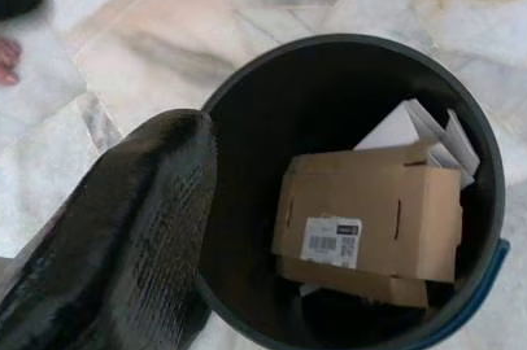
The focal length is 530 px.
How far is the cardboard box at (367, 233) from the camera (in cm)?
53.4
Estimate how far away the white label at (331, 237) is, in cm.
56.4
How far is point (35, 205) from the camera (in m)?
0.796
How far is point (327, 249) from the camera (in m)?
0.574
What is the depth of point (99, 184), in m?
0.069
